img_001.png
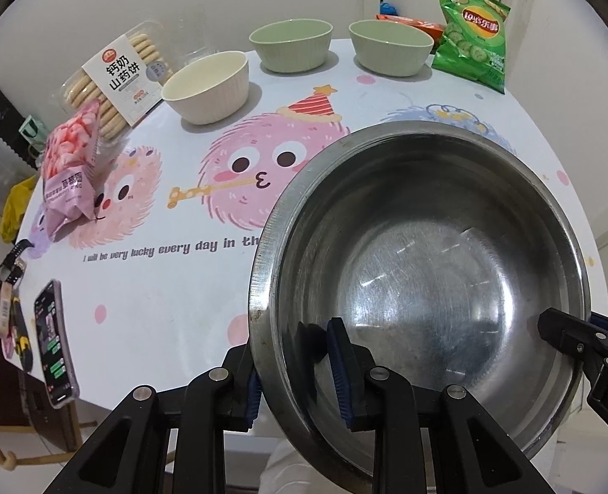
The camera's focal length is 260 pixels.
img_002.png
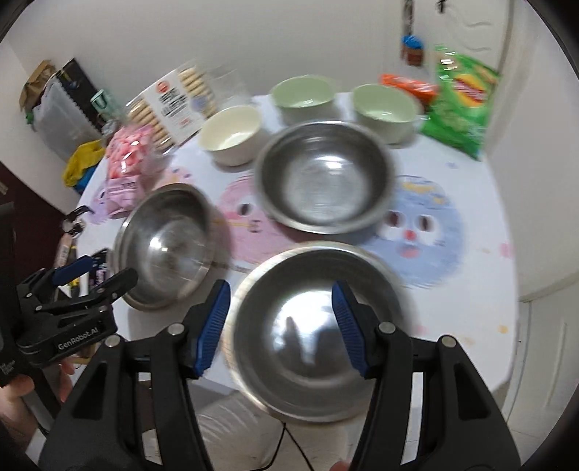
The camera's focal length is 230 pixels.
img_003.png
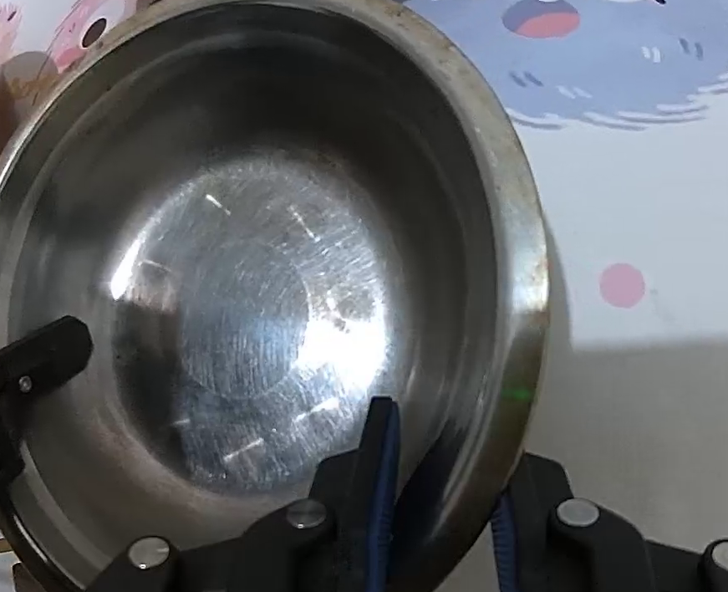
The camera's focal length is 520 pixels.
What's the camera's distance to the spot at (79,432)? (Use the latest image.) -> 15.4 cm
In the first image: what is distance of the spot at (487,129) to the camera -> 23.5 cm
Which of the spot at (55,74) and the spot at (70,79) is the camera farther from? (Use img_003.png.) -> the spot at (55,74)
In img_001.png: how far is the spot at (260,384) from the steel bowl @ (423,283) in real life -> 10.7 cm
